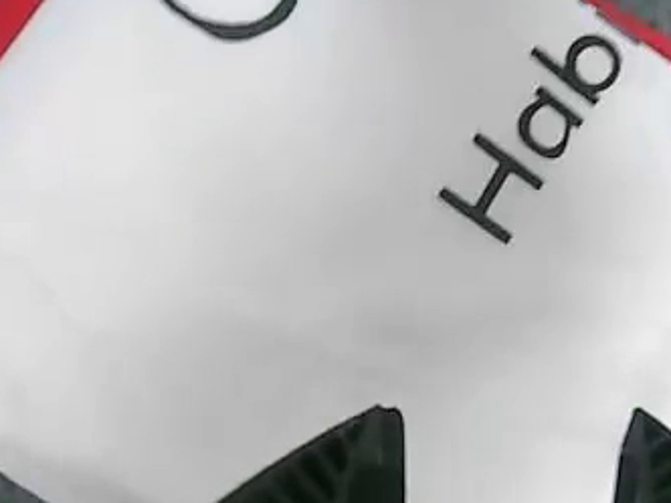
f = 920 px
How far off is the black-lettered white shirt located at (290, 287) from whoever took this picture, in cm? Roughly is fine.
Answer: About 18 cm.
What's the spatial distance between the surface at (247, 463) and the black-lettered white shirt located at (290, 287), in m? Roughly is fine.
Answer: About 0.03 m, straight-line.
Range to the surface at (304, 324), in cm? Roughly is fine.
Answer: 18 cm.
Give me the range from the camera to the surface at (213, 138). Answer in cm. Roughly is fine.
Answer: About 18 cm.
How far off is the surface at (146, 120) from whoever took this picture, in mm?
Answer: Its depth is about 179 mm.
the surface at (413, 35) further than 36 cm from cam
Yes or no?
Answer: no
